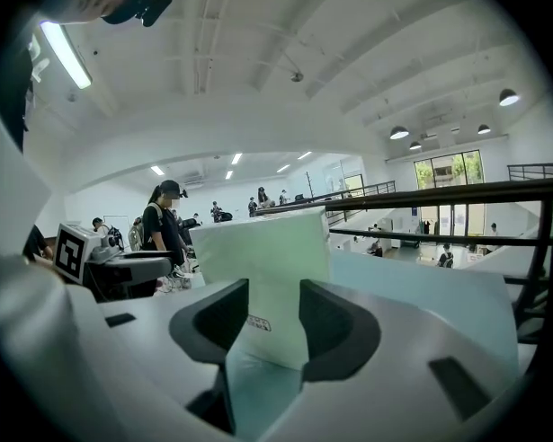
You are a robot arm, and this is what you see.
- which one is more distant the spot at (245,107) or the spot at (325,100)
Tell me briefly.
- That would be the spot at (325,100).
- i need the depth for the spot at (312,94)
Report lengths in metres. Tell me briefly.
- Looks like 2.62m.
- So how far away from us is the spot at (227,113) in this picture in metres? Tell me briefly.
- Depth: 1.99m.
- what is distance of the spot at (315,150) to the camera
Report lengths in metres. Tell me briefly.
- 3.09m, roughly.
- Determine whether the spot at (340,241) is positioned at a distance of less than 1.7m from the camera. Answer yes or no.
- no
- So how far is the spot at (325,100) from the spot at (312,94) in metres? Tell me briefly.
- 0.59m or so.
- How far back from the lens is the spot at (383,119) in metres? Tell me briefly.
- Somewhere near 3.41m.
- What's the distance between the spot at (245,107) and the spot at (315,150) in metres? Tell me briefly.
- approx 1.94m
